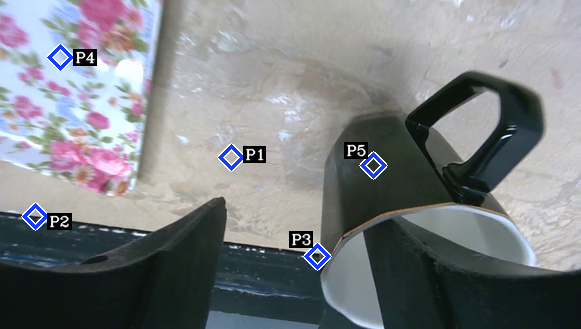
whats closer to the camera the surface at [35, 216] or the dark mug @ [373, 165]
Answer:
the dark mug @ [373, 165]
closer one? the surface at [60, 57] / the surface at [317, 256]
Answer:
the surface at [60, 57]
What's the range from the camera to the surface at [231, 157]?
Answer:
22.8 cm
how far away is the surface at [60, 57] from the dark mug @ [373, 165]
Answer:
20.4 cm
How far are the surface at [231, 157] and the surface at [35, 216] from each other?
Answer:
21.3 cm
